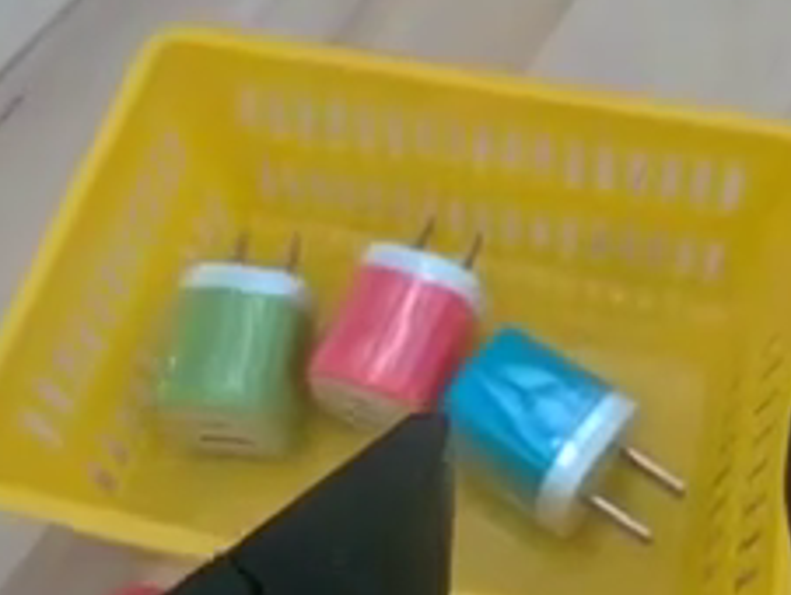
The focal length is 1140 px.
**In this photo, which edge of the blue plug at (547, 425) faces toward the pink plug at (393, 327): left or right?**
left

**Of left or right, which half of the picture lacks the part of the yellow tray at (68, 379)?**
right

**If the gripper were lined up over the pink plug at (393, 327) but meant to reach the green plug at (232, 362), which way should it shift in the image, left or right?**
left

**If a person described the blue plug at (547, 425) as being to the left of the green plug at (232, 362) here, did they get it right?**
no

